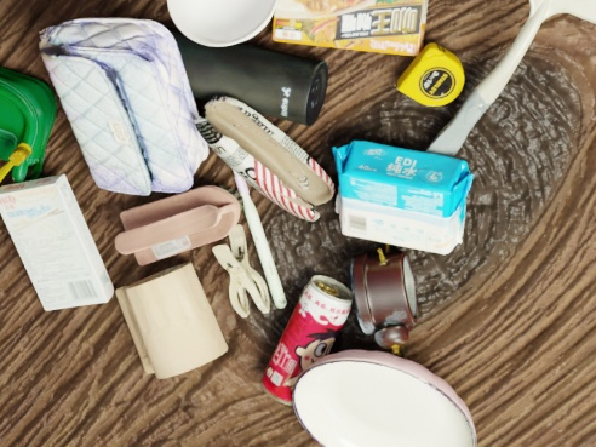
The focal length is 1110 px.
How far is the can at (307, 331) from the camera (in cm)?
117.3
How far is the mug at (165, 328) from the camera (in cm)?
121.9
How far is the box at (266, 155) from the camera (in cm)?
114.1
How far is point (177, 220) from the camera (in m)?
1.15
